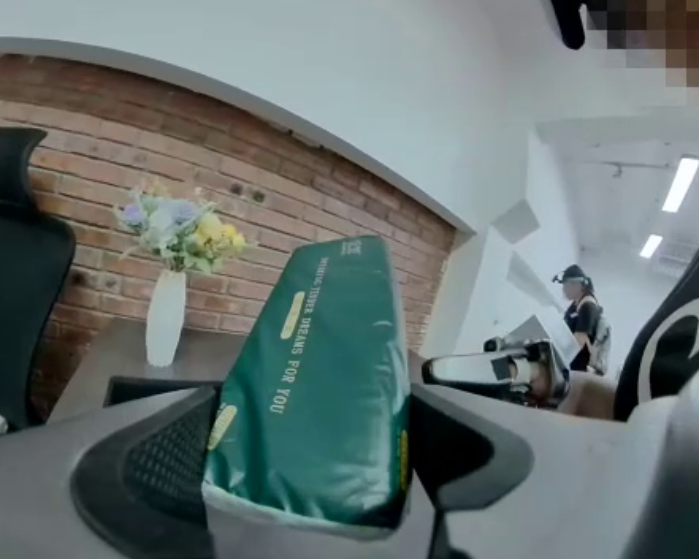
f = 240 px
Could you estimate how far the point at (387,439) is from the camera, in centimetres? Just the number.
6.8
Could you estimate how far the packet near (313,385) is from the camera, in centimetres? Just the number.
8.3
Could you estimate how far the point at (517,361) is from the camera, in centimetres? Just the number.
20.7
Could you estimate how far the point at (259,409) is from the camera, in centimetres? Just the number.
7.6
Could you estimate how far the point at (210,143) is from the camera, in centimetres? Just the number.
53.7
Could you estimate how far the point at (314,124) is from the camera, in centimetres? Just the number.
57.9
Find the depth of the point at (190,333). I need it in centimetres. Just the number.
58.4
